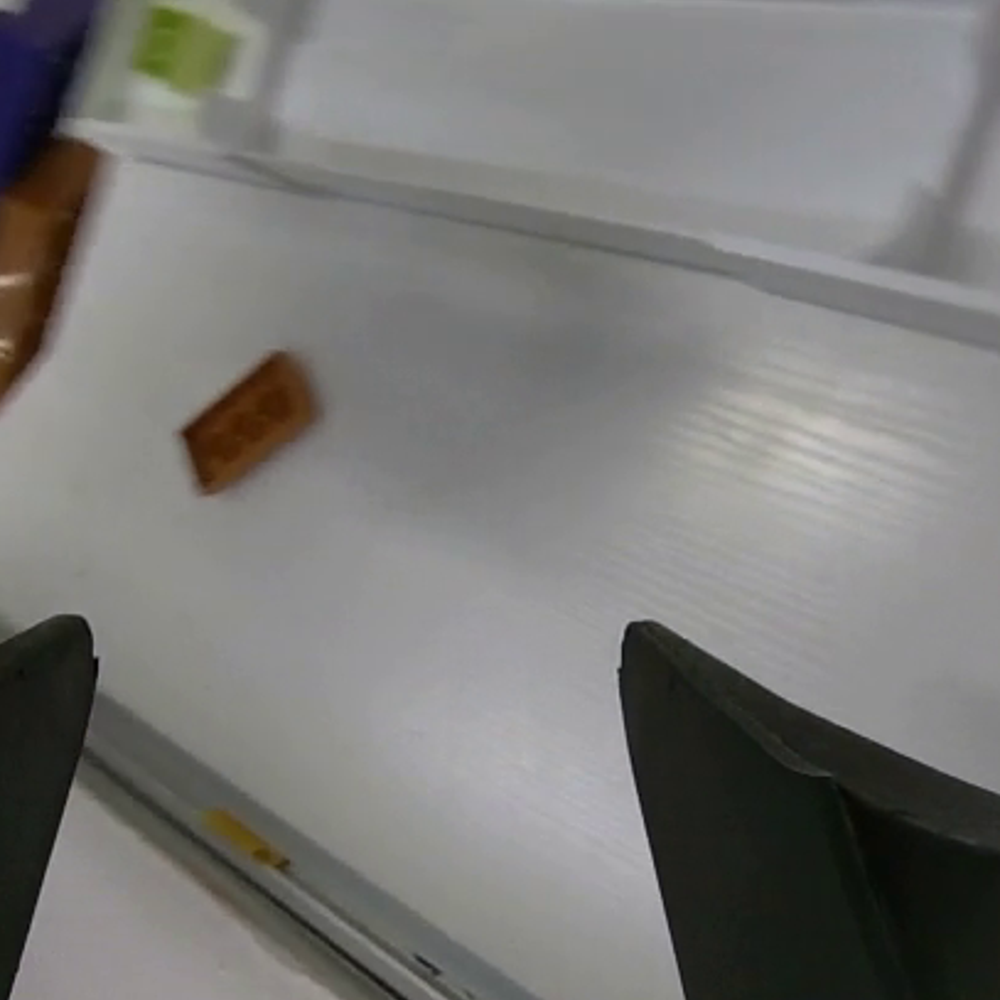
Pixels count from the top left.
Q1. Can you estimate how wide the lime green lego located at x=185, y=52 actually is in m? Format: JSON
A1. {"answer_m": 0.04}

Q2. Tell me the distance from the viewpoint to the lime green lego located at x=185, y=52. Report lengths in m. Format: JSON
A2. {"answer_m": 0.40}

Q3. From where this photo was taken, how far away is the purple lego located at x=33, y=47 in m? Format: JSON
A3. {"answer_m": 0.17}

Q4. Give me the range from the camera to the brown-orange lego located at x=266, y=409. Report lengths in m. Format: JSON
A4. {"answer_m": 0.39}

